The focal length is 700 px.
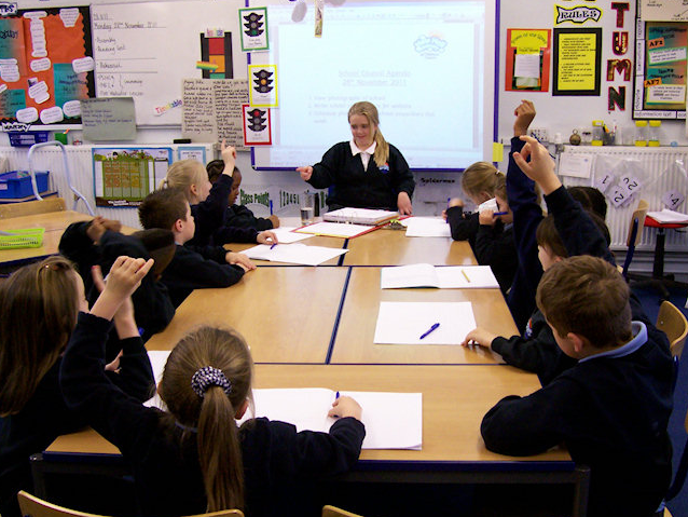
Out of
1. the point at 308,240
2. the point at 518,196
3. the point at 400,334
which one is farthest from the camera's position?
the point at 308,240

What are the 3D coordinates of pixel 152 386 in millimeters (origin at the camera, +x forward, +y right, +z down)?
(1563, -426, 286)

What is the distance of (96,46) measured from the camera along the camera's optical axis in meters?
5.18

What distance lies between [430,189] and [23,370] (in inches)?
151

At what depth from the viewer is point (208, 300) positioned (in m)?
2.36

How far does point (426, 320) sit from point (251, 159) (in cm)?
327

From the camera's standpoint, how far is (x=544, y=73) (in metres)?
4.82

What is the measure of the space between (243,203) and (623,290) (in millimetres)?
4083

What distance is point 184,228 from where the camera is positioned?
2.56 metres

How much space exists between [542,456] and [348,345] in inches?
27.9

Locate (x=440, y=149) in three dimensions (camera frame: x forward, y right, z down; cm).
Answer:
(487, 67, -76)

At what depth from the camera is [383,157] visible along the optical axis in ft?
13.6

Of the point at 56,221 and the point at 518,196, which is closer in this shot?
the point at 518,196

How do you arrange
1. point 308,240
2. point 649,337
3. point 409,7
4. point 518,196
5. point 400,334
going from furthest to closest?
point 409,7
point 308,240
point 518,196
point 400,334
point 649,337

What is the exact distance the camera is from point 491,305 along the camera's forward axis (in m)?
2.22

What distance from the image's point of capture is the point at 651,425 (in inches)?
53.1

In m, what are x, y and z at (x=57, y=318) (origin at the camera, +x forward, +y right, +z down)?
(1.51, -0.61, 0.13)

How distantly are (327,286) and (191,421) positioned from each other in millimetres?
1307

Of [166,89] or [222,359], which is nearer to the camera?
[222,359]

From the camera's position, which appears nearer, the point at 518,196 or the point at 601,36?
the point at 518,196

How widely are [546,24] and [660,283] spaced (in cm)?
191

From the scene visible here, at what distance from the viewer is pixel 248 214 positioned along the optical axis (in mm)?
3896

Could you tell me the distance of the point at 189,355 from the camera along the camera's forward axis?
48.6 inches
